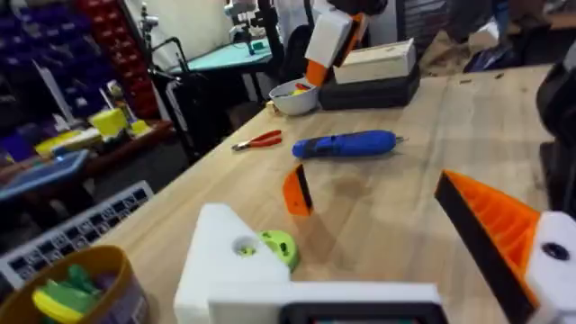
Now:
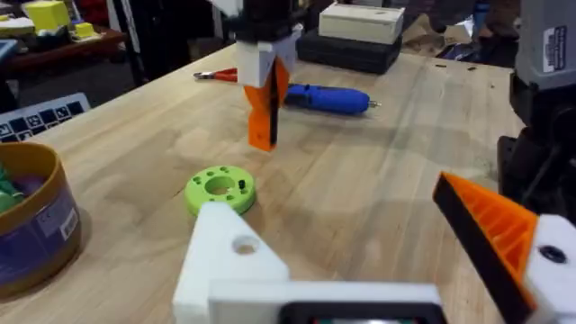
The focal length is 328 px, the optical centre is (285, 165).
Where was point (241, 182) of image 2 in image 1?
[283, 244]
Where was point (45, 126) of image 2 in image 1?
[117, 216]
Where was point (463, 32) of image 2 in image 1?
[487, 37]
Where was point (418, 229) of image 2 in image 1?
[467, 261]
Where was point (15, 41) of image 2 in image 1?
[87, 151]
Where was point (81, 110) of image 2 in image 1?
[145, 195]
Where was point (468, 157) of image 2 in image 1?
[509, 174]
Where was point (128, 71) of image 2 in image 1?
[180, 149]
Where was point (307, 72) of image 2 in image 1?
[331, 122]
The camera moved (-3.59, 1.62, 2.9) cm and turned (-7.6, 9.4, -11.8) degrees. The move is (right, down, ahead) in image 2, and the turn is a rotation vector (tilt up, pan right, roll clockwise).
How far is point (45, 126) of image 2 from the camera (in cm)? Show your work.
In image 1: (117, 216)
Lens distortion: small
With the camera's turn undone = (117, 216) rotated by (7.6, -9.4, 11.8) degrees = (40, 131)
Disparity in x = 40 - 45 = -5 px, too small to triangulate
Estimated depth ≈ 135.8 cm
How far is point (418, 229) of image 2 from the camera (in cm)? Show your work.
In image 1: (467, 261)
Lens distortion: small
With the camera's turn undone = (467, 261) rotated by (7.6, -9.4, 11.8) degrees = (381, 237)
Disparity in x = 381 - 418 = -37 px
Pixels from centre = 381 - 285 = 96 px
Depth = (focal length × move right - pixels from centre × move ahead) / disparity = (328 × (-3.59) - 96 × 2.9) / (-37) = (-1177.52 - 278.4) / (-37) = -1455.92 / (-37) = 39.3 cm
